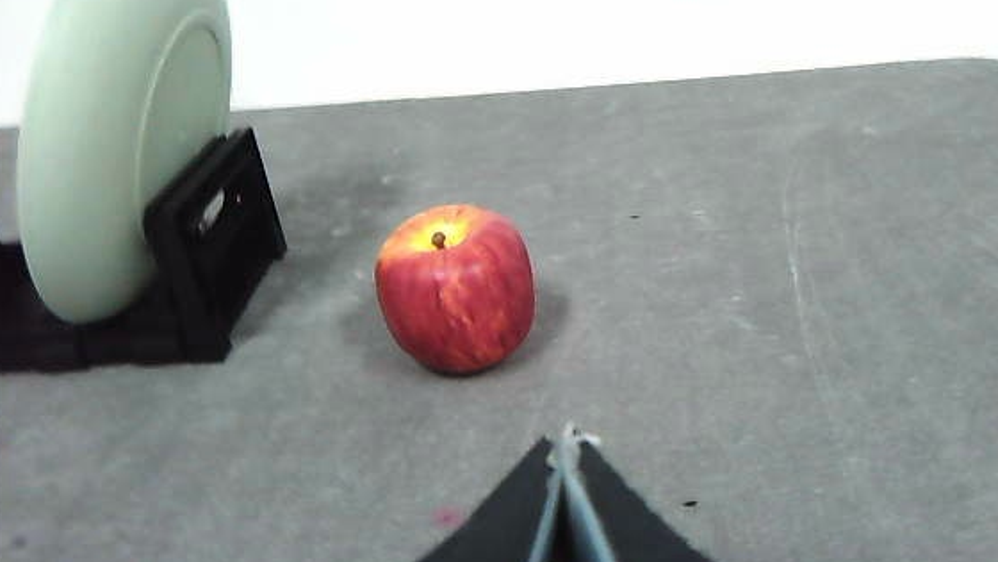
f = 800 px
[INFO] move to the pale green plate at pixel (122,106) in tool frame: left: 7.1 inches, up: 1.1 inches, forward: 8.8 inches
